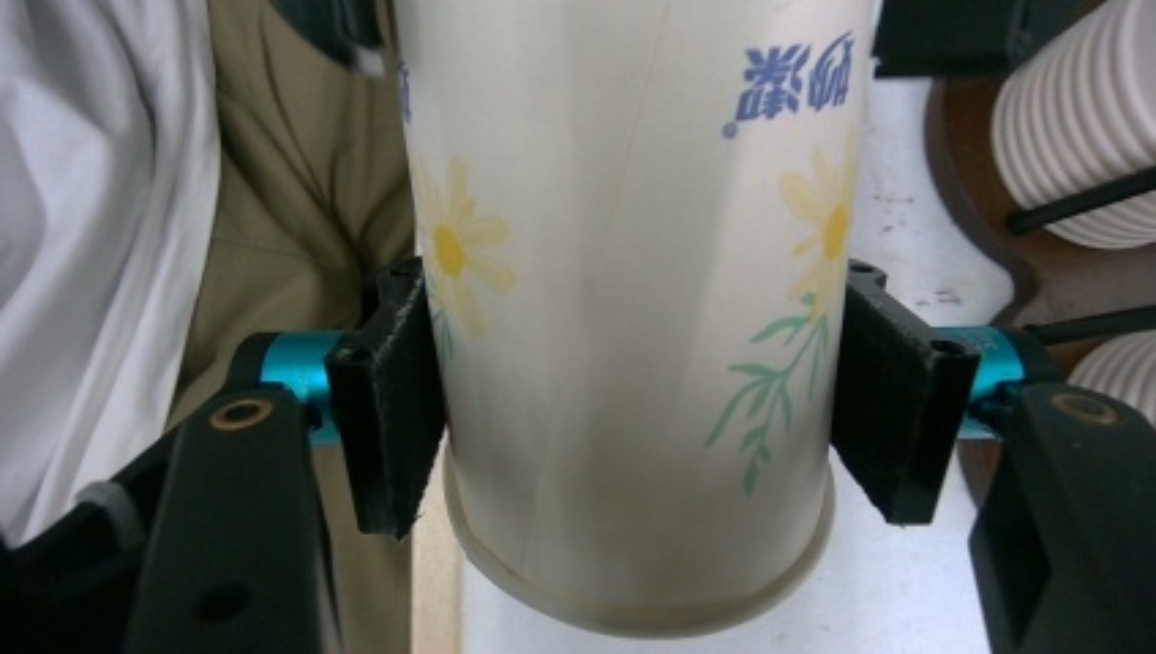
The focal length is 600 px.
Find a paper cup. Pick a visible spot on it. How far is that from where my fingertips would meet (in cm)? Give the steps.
Where the fingertips would meet: at (624, 361), depth ~ 11.2 cm
Paper cup: at (628, 303), depth ~ 7.0 cm
Forward = object depth - fingertip depth = 7.0 - 11.2 = -4.2 cm
Right of the fingertips ~ -0.3 cm
Down from the fingertips ~ -0.9 cm
Distance = sqrt(forward**2 + right**2 + down**2) = sqrt((-4.2)**2 + (-0.3)**2 + (-0.9)**2) = 4.3 cm
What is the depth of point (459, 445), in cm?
9.2
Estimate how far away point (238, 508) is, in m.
0.06
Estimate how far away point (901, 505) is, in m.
0.08
